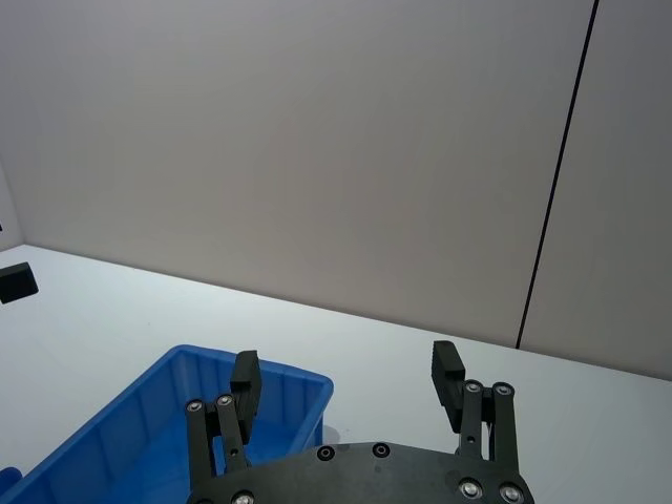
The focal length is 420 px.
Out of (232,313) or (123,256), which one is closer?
(232,313)

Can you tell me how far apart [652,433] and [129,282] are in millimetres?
754

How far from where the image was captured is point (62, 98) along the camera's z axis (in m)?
0.698

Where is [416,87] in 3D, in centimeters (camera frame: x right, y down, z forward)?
(9.8, -19.7, 49.2)

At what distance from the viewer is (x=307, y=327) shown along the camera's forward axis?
599 millimetres

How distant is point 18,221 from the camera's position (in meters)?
0.849

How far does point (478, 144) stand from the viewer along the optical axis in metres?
0.488

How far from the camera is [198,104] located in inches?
23.96

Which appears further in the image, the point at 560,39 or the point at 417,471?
the point at 560,39

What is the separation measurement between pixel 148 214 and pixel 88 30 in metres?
0.295

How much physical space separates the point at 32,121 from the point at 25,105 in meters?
0.027

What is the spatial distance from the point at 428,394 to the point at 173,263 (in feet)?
1.632

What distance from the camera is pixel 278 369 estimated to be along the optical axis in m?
0.405

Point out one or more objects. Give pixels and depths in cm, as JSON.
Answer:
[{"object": "blue box", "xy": [159, 421], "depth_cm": 41.0}]

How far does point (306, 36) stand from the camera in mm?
518

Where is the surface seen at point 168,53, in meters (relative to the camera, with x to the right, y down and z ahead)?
(-0.240, -0.290, 0.596)

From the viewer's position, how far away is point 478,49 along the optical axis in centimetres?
45.4

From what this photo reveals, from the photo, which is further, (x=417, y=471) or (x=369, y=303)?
(x=369, y=303)
